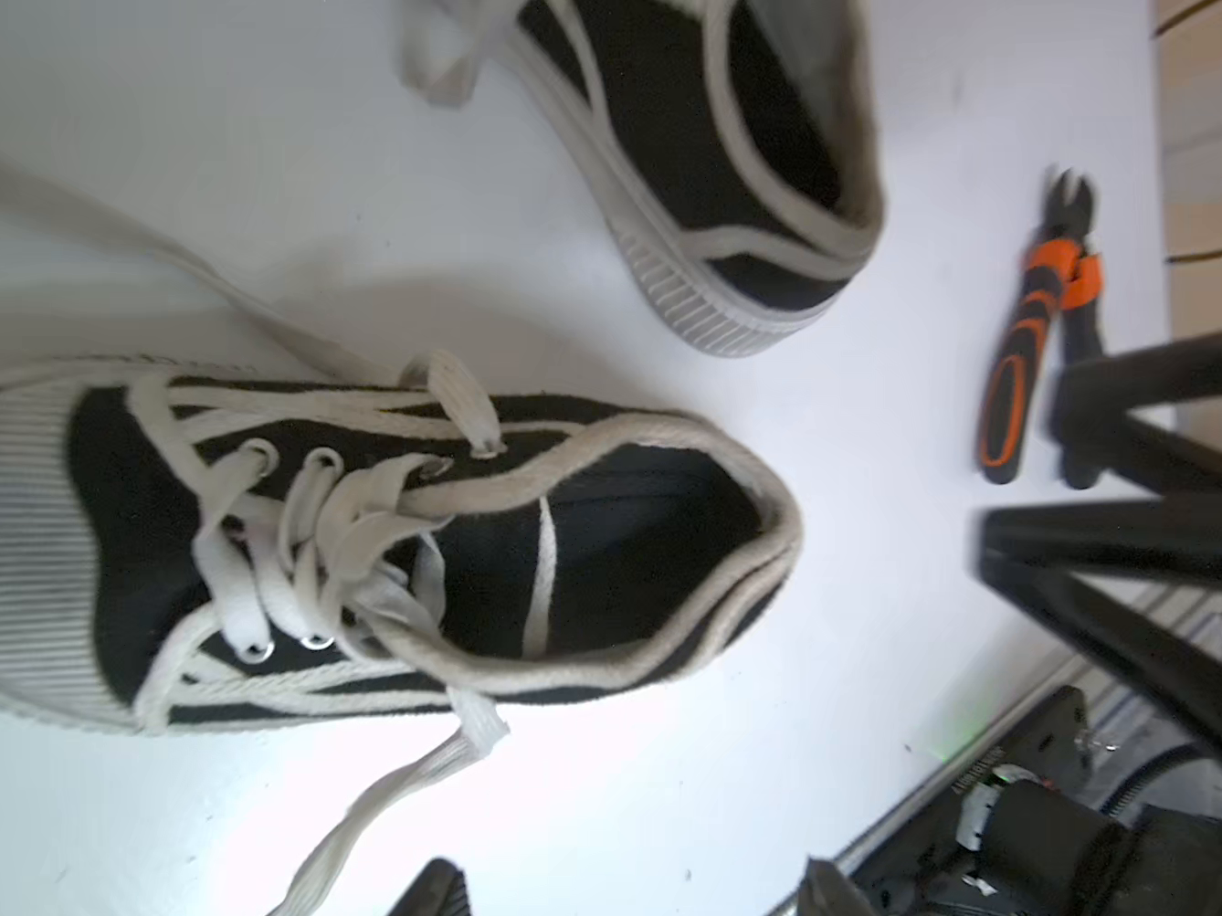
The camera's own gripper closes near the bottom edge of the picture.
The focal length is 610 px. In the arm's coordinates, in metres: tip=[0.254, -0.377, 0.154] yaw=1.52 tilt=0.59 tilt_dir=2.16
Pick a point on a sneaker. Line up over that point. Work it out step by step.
Sneaker: at (705, 103)
Going straight down, the gripper lands at: (489, 706)
Gap right in the picture ~ 0.053 m
Gap up in the picture ~ 0.145 m
Picture right, in the arm's axes = (cos(yaw), sin(yaw)) = (cos(1.52), sin(1.52)) = (0.051, 0.999)
Picture up, in the arm's axes = (-sin(yaw), cos(yaw)) = (-0.999, 0.051)
Move = gap right * picture right + gap up * picture up = 0.053 * (0.051, 0.999) + 0.145 * (-0.999, 0.051) = (-0.142, 0.060) m
Target = tip + move = (0.254, -0.377) + (-0.142, 0.060) = (0.112, -0.317) m
Distance to move = sqrt((-0.142)**2 + 0.060**2) = 0.154 m
Lined up before the move (within 0.02 m)? 0.154 >= 0.02, so no
